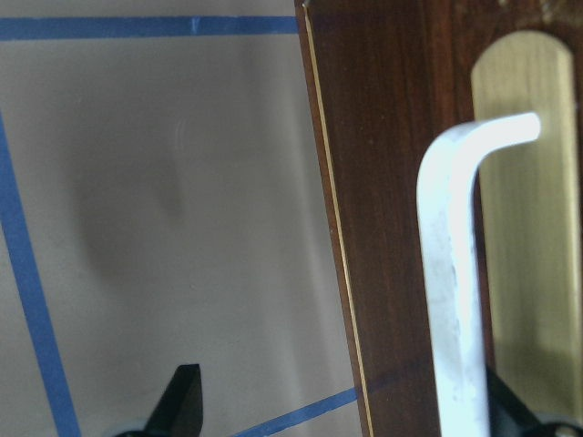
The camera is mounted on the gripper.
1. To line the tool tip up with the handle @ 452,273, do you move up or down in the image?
Up
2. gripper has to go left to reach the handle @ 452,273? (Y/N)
N
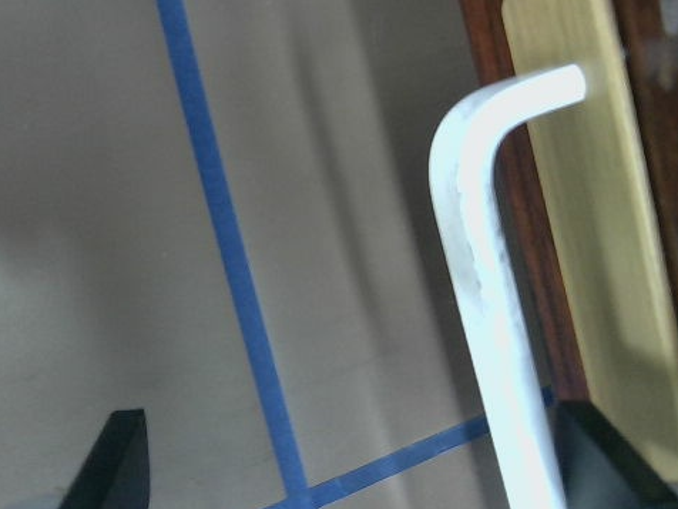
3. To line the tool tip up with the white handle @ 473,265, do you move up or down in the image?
Up
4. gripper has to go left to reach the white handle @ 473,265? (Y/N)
N
